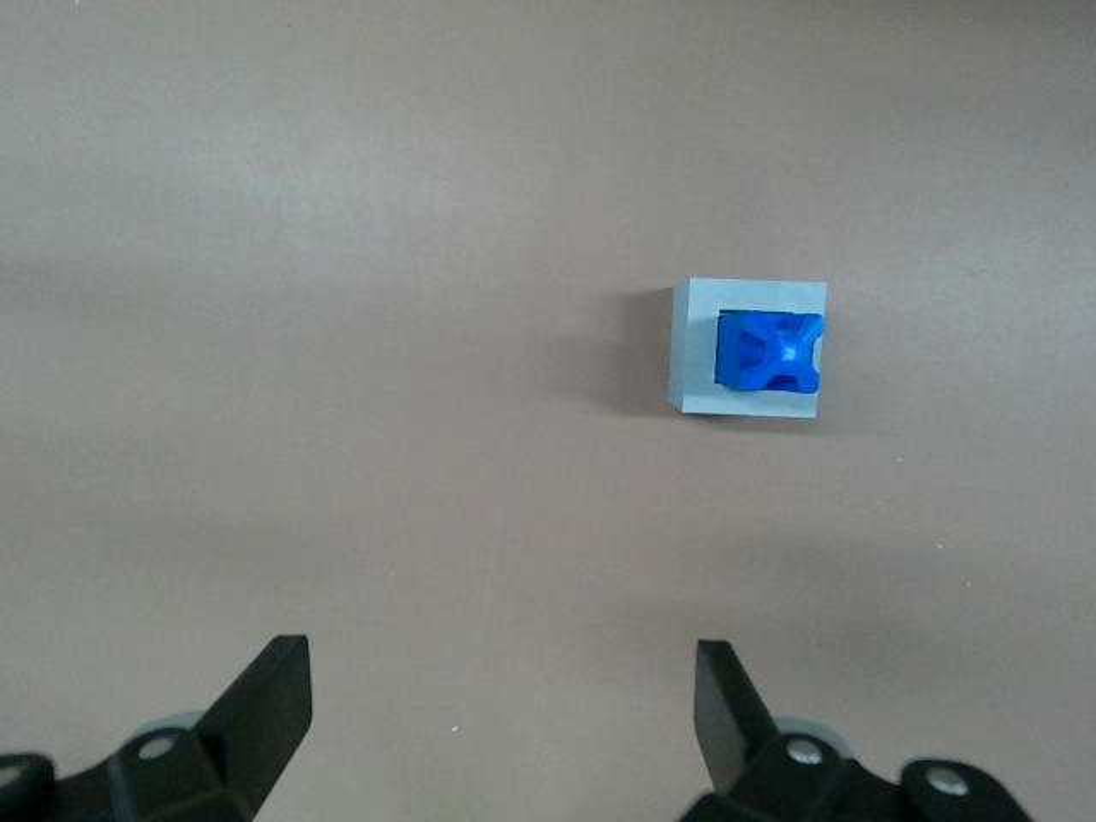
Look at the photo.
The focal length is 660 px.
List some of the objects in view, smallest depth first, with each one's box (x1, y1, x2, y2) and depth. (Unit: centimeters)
blue plastic block: [714, 310, 824, 394]; 38.1 cm
light blue box: [668, 277, 827, 418]; 43.8 cm

